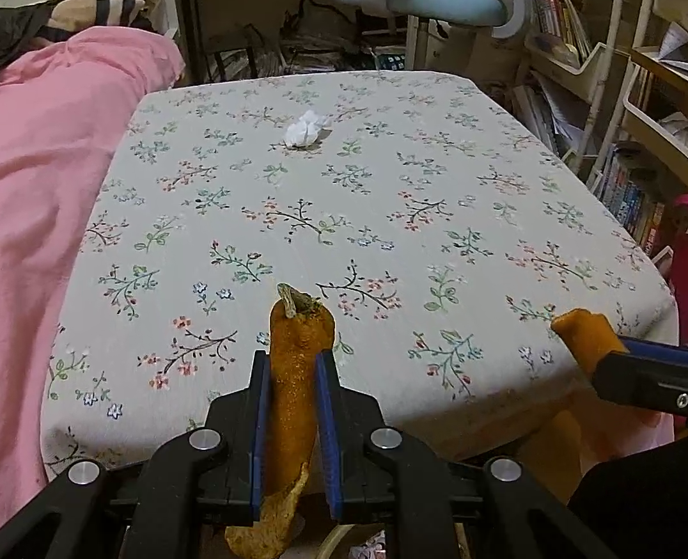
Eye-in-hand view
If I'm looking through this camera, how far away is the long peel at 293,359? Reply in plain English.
In camera coordinates, the long peel at 293,359 has a depth of 0.131m.

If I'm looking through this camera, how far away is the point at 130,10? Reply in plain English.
In camera coordinates, the point at 130,10 has a depth of 0.636m.

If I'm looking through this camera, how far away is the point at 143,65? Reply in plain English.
In camera coordinates, the point at 143,65 has a depth of 0.543m.

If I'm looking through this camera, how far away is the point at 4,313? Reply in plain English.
In camera coordinates, the point at 4,313 has a depth of 0.181m.

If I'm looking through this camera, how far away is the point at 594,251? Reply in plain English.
In camera coordinates, the point at 594,251 has a depth of 0.300m.

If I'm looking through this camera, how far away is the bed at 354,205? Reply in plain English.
In camera coordinates, the bed at 354,205 has a depth of 0.325m.

